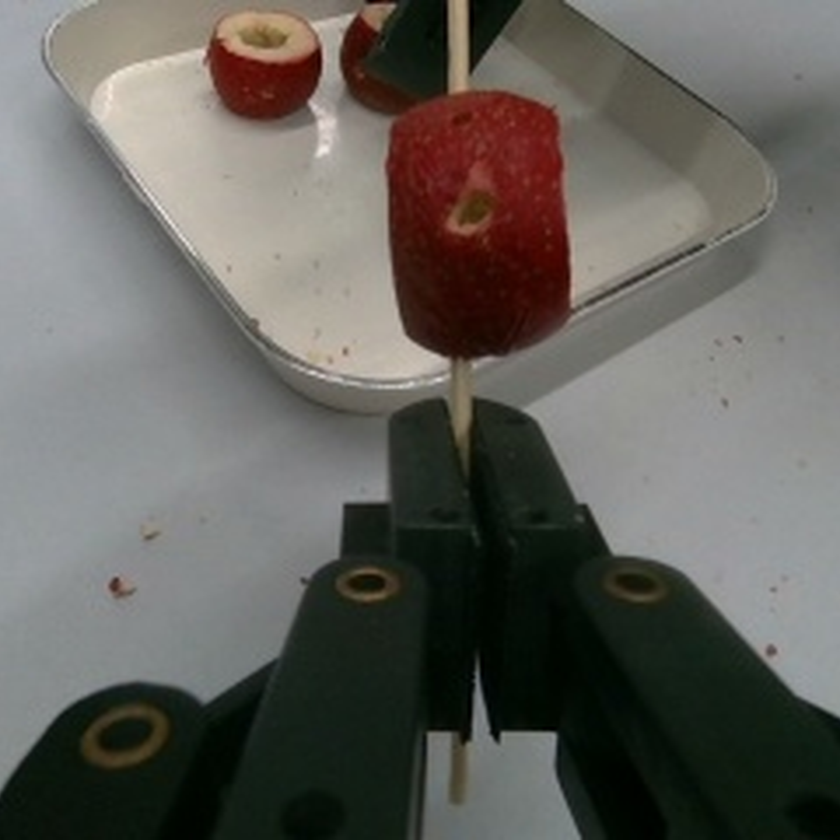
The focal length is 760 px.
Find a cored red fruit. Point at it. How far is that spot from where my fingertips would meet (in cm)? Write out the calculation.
Where the fingertips would meet: pixel (443, 470), depth: about 11.4 cm
Cored red fruit: pixel (477, 225), depth: about 7.9 cm
Ahead = object depth - fingertip depth = 7.9 - 11.4 = -3.5 cm
Right of the fingertips: about 0.1 cm
Down from the fingertips: about -2.8 cm
Total distance = sqrt(ahead^2 + right^2 + down^2) = sqrt((-3.5)^2 + 0.1^2 + (-2.8)^2) = 4.5 cm
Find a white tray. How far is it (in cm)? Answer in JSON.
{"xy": [260, 190], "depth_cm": 18.9}
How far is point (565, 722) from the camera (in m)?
0.074
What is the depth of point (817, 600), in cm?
14.6
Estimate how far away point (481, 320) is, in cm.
8.5
